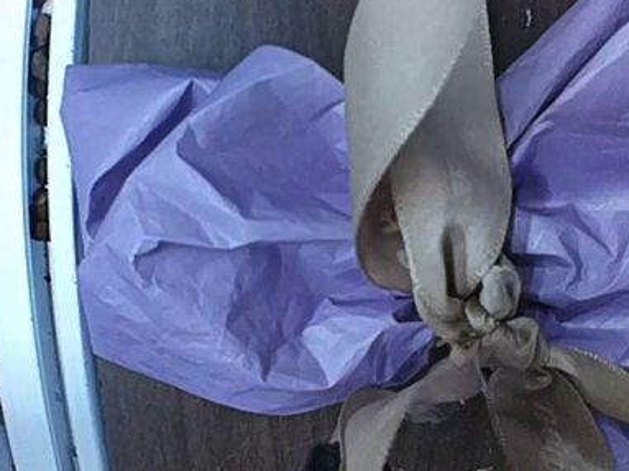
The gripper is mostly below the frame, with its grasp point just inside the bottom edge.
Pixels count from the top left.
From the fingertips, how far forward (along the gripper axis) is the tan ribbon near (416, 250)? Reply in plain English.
Ignoring sideways offset, the tan ribbon near (416, 250) is ahead of the fingertips along the gripper's axis by 20 mm.
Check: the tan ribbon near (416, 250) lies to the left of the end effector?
nope
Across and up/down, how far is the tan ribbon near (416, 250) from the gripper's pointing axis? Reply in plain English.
In gripper coordinates, pointing the fingers straight at the tan ribbon near (416, 250) calls for a shift of 12 mm to the right and 35 mm up.
